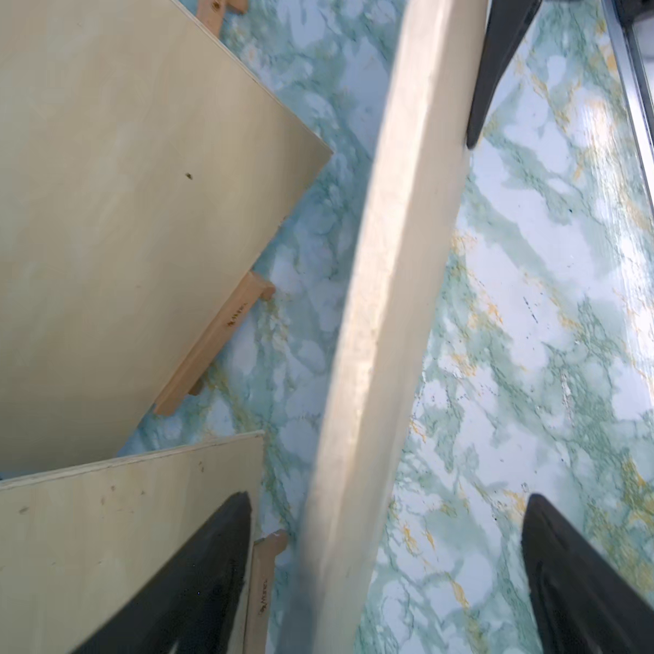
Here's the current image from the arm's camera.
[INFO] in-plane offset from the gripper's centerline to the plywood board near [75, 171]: 0.230 m left and 0.049 m up
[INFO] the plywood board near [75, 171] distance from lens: 0.277 m
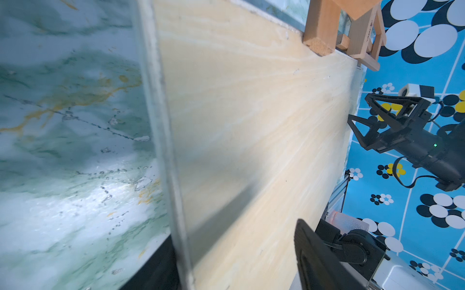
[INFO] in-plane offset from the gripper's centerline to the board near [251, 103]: 0.006 m right and 0.063 m up
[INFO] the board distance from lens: 0.090 m
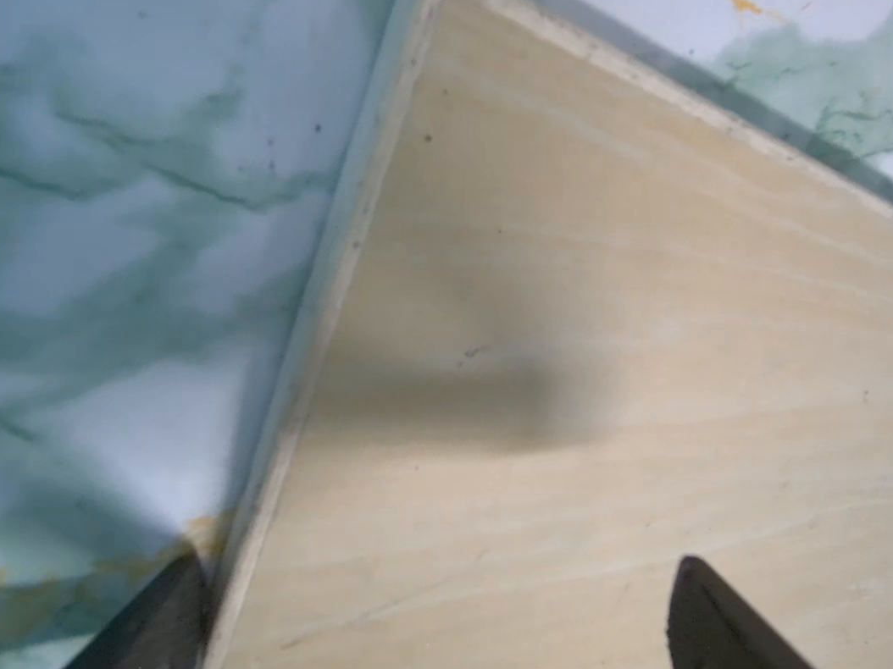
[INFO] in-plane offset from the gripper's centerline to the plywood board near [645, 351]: 0.044 m right and 0.022 m up
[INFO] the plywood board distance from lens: 0.115 m
